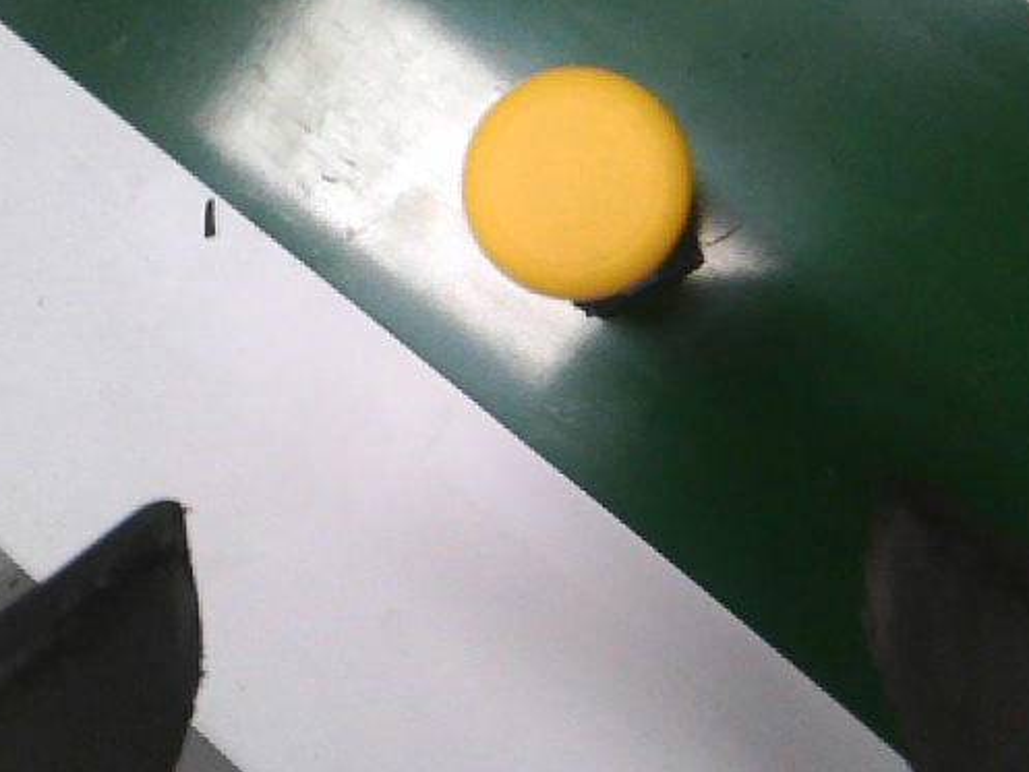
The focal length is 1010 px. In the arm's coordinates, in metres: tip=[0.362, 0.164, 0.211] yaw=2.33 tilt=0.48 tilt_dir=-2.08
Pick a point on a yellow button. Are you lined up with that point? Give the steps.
Yellow button: at (578, 160)
Going straight down, the gripper lands at: (616, 477)
Gap right in the image ≈ 0.002 m
Gap up in the image ≈ 0.056 m
Image right, in the arm's axes = (cos(yaw), sin(yaw)) = (cos(2.33), sin(2.33)) = (-0.688, 0.725)
Image up, in the arm's axes = (-sin(yaw), cos(yaw)) = (-0.725, -0.688)
Move = gap right * image right + gap up * image up = 0.002 * (-0.688, 0.725) + 0.056 * (-0.725, -0.688) = (-0.042, -0.037) m
New position = tip + move = (0.362, 0.164) + (-0.042, -0.037) = (0.320, 0.127) m
Distance to move = sqrt((-0.042)^2 + (-0.037)^2) = 0.056 m
Lined up (within 0.02 m)? 0.056 >= 0.02, so no
